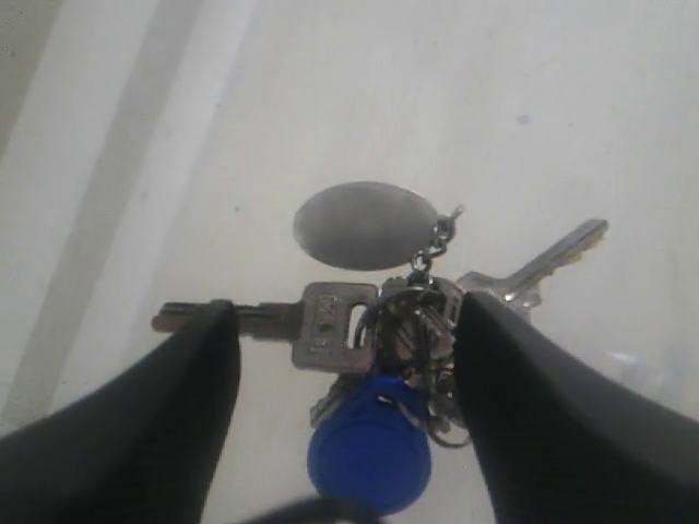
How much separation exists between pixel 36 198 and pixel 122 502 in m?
0.228

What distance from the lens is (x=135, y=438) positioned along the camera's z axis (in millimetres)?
72

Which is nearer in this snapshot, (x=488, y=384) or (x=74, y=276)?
(x=488, y=384)

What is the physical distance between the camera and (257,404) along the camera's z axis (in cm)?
22.9

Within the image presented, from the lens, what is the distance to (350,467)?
0.132 meters

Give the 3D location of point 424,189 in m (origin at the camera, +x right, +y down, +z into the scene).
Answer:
(0.033, -0.021, 0.229)

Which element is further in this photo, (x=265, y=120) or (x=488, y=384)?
(x=265, y=120)

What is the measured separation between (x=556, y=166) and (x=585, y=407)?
0.166m

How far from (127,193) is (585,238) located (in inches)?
7.83

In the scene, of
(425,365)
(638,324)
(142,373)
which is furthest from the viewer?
(638,324)

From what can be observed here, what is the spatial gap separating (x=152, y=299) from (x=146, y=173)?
0.188 feet

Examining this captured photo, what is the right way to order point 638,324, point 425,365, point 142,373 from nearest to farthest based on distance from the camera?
point 142,373
point 425,365
point 638,324

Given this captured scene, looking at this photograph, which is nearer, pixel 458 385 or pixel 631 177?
pixel 458 385

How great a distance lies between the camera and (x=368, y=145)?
0.769 ft

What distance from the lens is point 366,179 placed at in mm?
233

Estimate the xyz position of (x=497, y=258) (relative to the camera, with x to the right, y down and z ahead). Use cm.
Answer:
(6.2, 0.8, 22.1)

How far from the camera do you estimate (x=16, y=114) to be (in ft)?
0.851

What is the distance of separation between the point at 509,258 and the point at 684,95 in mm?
95

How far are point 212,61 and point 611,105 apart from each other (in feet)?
0.564

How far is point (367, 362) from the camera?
136 millimetres

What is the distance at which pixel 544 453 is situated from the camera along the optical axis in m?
0.069

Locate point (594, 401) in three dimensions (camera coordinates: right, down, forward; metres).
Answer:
(0.035, 0.023, 0.077)

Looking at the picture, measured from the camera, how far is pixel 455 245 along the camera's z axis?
0.224 metres
